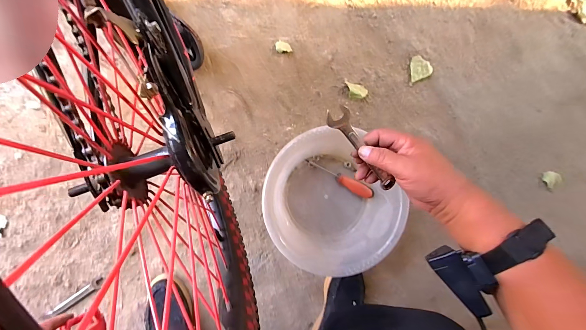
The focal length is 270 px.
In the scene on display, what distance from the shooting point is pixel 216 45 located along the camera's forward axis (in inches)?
27.86

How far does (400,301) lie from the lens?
71.7 centimetres

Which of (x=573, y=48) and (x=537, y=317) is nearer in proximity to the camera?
(x=537, y=317)

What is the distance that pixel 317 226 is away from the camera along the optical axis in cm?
73.8

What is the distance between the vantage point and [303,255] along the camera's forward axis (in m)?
0.638

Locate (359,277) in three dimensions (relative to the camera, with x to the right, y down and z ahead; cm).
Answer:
(17.0, 29.3, 70.4)

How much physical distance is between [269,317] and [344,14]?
0.850m

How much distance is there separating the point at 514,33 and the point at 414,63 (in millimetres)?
359

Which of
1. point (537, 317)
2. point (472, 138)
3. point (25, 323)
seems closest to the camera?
point (25, 323)

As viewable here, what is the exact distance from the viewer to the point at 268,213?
0.614 meters

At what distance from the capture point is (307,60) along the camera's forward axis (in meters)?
0.753

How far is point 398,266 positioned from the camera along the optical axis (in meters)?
0.739

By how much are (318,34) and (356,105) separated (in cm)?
22.3

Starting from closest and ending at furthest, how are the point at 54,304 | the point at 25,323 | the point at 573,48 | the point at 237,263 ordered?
the point at 25,323 < the point at 237,263 < the point at 54,304 < the point at 573,48

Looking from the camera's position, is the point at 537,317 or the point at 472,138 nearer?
the point at 537,317

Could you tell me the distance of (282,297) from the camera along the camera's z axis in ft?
2.356

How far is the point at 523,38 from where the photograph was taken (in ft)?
2.872

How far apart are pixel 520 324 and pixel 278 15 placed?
0.772 metres

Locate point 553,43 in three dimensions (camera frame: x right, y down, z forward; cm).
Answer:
(81.3, -37.6, 88.3)

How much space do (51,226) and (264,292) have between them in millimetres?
542

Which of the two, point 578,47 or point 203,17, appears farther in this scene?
point 578,47

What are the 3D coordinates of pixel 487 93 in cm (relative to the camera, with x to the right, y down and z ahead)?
(58.8, -21.4, 84.7)

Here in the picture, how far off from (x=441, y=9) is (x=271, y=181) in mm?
726
